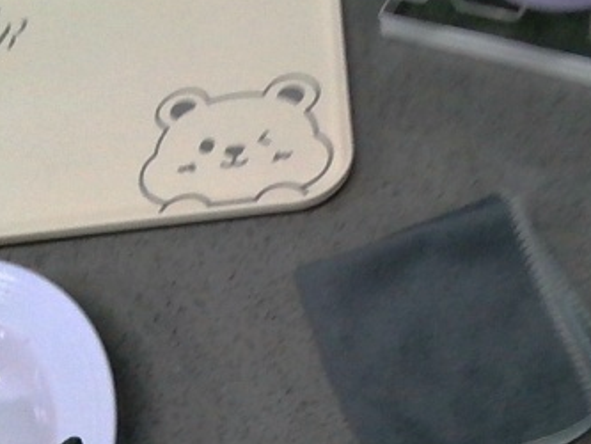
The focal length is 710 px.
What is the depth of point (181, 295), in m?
0.377
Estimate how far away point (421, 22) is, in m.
0.451
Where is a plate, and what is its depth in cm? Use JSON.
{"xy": [146, 84], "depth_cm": 46.8}
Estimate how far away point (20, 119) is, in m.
0.471
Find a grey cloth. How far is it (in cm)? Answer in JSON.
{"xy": [469, 361], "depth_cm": 32.6}
